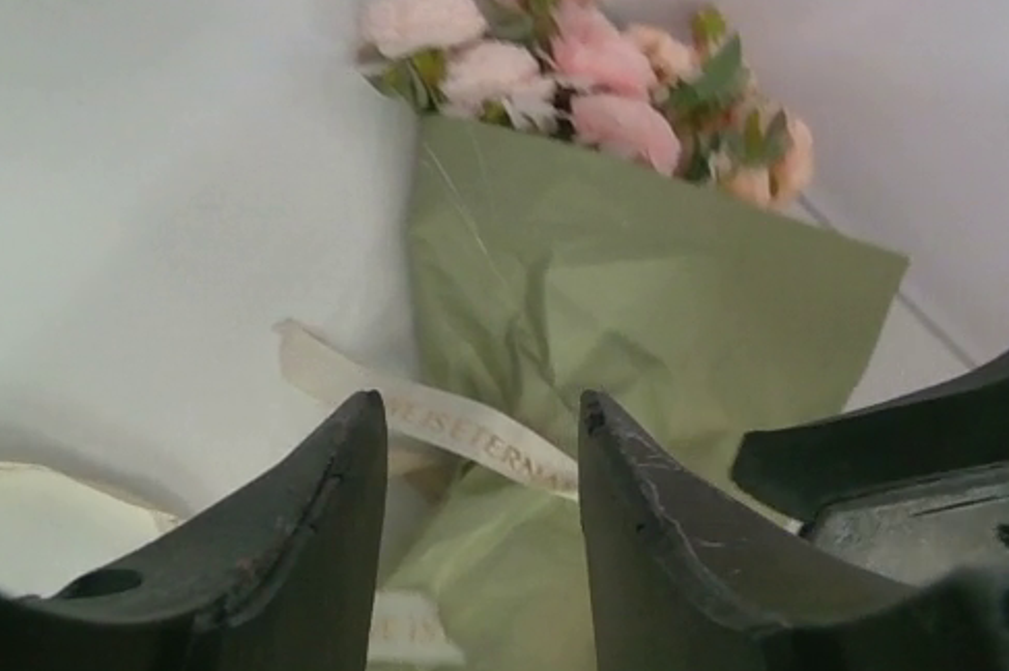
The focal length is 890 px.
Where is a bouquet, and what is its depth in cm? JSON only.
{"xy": [622, 274], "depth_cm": 42.7}
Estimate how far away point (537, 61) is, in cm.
51.3
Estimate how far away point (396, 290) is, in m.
0.473
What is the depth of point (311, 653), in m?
0.086
